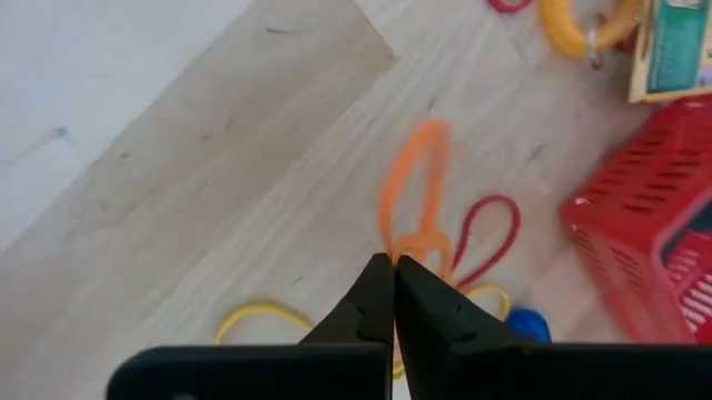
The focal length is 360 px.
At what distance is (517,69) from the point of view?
15.7 centimetres

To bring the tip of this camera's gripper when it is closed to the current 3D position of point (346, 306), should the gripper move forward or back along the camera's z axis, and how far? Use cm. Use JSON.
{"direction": "back", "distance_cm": 3.8}

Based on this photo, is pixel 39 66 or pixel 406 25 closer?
pixel 39 66

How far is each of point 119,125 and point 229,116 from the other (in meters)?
0.034

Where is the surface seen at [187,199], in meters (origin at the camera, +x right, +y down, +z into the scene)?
(-0.061, -0.002, 0.128)

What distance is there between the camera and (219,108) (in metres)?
0.124

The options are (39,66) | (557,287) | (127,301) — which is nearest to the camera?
(39,66)

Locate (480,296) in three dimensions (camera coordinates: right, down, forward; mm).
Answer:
(62, 47, 183)

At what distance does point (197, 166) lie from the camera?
12.6 centimetres

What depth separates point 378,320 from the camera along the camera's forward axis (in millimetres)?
65

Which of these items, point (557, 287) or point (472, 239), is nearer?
point (472, 239)

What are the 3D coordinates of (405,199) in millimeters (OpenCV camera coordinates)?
(20, -2, 156)

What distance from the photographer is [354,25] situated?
0.131m

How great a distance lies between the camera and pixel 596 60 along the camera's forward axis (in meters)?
0.169

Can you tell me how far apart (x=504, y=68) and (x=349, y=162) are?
8.0 cm

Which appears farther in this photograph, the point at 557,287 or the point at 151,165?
the point at 557,287

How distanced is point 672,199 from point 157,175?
191 mm

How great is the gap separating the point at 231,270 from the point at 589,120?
180 millimetres

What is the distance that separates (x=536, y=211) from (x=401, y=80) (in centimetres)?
9.8

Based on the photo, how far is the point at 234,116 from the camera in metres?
0.126

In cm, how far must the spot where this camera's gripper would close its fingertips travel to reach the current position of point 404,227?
5.1

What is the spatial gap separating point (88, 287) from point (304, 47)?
114mm

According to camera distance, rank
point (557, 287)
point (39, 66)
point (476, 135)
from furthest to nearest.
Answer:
1. point (557, 287)
2. point (476, 135)
3. point (39, 66)

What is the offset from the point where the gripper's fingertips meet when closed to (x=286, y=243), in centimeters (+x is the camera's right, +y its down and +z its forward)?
(-3.9, -0.3, 3.4)

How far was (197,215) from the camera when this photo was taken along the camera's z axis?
0.428 feet

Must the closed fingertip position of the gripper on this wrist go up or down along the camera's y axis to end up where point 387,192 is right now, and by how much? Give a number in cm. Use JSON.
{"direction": "up", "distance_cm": 2.4}

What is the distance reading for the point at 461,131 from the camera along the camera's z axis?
0.512ft
